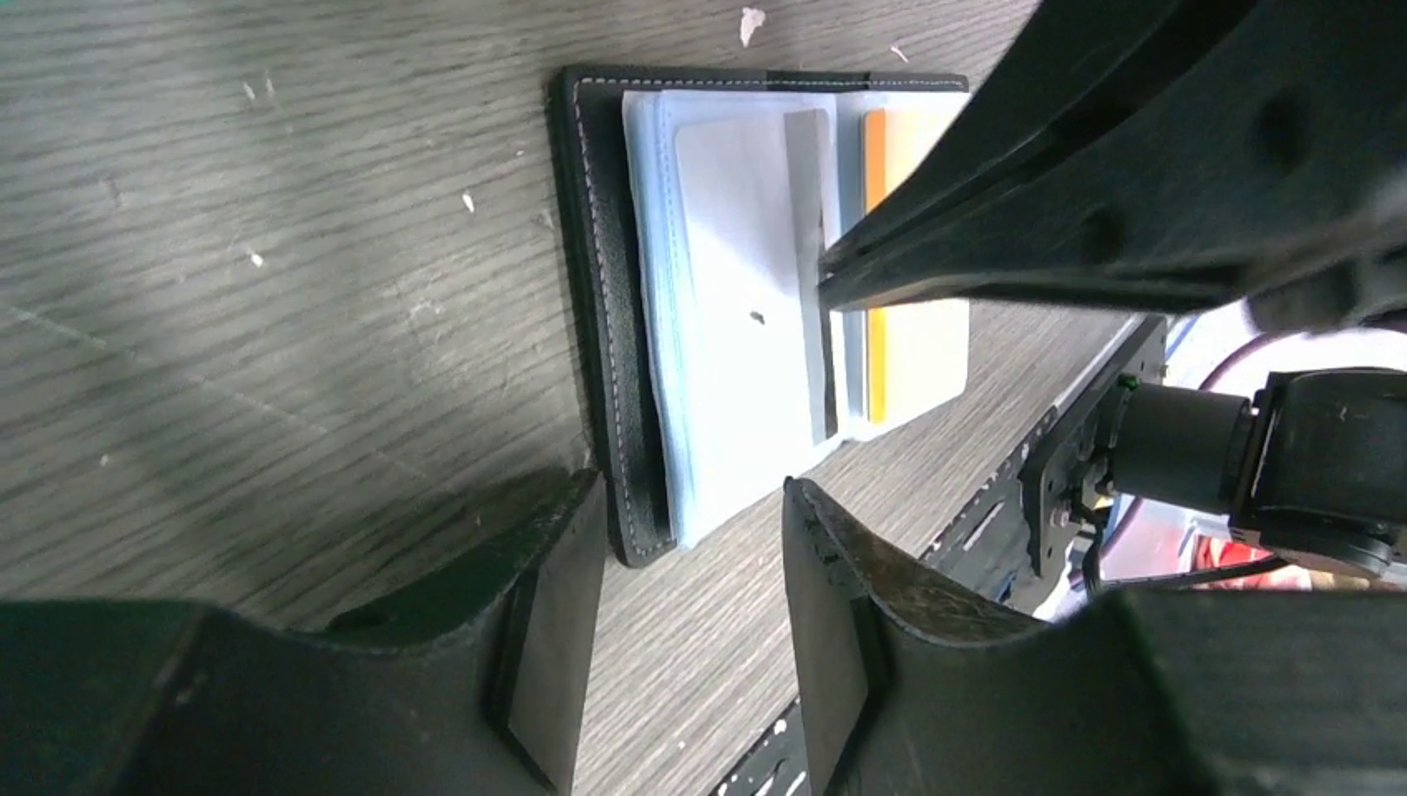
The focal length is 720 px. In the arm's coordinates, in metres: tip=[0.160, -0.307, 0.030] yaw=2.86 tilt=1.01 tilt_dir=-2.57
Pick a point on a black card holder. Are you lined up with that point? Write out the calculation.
Black card holder: pixel (588, 90)
Spot straight below the gripper: (662, 480)
Offset right in the picture ≈ -0.017 m
Offset up in the picture ≈ 0.076 m
Picture right, in the arm's axes = (cos(yaw), sin(yaw)) = (cos(2.86), sin(2.86)) = (-0.961, 0.278)
Picture up, in the arm's axes = (-sin(yaw), cos(yaw)) = (-0.278, -0.961)
Move = offset right × picture right + offset up × picture up = -0.017 × (-0.961, 0.278) + 0.076 × (-0.278, -0.961) = (-0.005, -0.078) m
Goal = tip + move = (0.160, -0.307) + (-0.005, -0.078) = (0.155, -0.385) m
Distance to move = √((-0.005)² + (-0.078)²) = 0.078 m
Lined up (within 0.02 m)? 0.078 ≥ 0.02, so no
